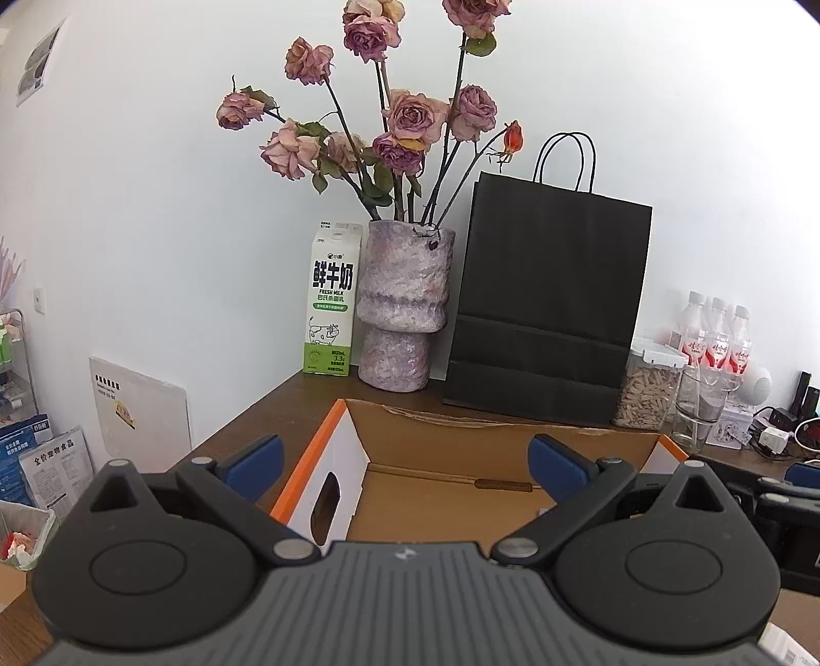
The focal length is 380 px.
Side to side, the width of the fresh milk carton is about 71 mm.
The white lid at (x=653, y=352) sits 475 mm from the camera.
Of the cardboard box at (x=380, y=473) and the fresh milk carton, the one with the larger depth is the fresh milk carton.
